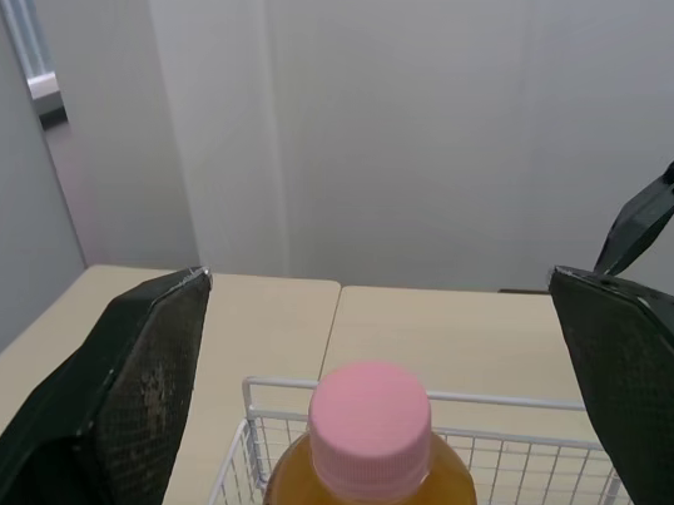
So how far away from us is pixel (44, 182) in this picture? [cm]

The depth is 79.8 cm.

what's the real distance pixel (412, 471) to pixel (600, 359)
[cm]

They're about 5.3 cm apart.

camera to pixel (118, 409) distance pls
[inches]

I'd say 2.4 in.

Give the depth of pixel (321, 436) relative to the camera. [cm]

Estimated at 11.4 cm.

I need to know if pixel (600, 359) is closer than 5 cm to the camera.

no

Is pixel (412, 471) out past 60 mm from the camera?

yes

